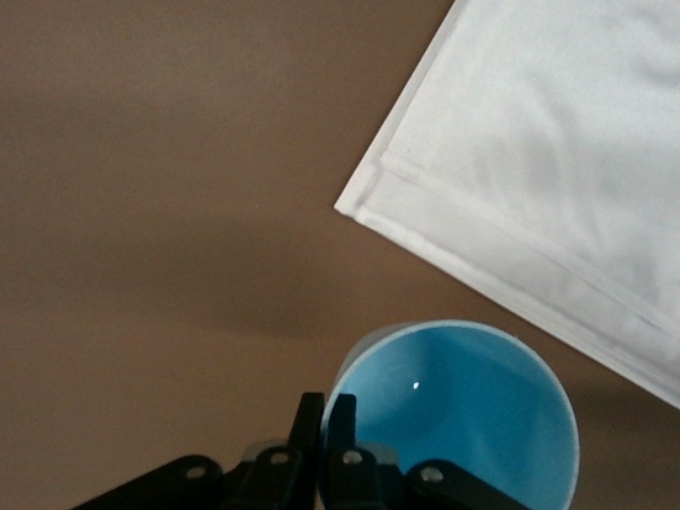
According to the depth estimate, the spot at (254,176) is 31.3 centimeters from the camera.
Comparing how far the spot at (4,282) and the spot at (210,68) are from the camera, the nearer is the spot at (210,68).
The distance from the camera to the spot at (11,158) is 32.5 centimeters.
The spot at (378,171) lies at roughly 30.1 centimeters from the camera.
